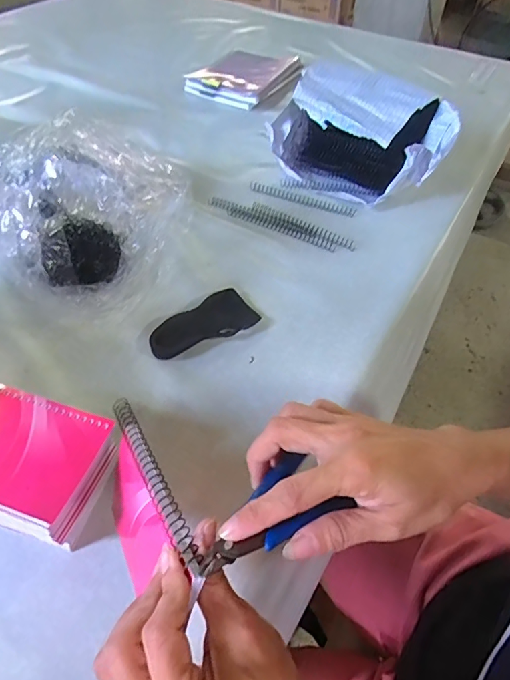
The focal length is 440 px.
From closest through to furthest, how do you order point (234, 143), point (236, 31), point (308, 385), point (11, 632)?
point (11, 632) → point (308, 385) → point (234, 143) → point (236, 31)

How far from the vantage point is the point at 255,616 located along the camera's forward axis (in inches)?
9.05

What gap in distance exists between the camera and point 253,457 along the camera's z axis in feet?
0.889

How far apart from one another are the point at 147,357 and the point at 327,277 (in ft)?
0.773

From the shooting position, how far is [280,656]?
0.227 m

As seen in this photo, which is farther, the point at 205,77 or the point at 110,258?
the point at 205,77

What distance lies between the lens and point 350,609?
48.7cm

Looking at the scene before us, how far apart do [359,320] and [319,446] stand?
0.269 m

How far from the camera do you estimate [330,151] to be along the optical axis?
2.185 feet

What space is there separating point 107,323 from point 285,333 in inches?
7.55

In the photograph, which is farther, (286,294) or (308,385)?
(286,294)

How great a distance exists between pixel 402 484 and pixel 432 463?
0.027 metres

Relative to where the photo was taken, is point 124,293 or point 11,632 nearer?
point 11,632

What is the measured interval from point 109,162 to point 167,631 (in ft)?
1.581

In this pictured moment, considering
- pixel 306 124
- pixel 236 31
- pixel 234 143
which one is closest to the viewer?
pixel 306 124

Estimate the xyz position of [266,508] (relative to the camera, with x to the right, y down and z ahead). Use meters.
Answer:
(0.006, 0.089, 0.232)

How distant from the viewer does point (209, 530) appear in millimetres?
242

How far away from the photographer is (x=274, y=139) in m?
0.652

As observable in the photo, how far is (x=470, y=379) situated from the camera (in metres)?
1.379

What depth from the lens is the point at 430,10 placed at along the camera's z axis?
4.522ft

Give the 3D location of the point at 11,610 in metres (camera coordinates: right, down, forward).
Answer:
(-0.180, 0.200, 0.324)

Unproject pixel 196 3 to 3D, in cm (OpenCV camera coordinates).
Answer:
(-14.8, -85.1, 110.7)

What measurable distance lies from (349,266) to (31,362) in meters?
0.383
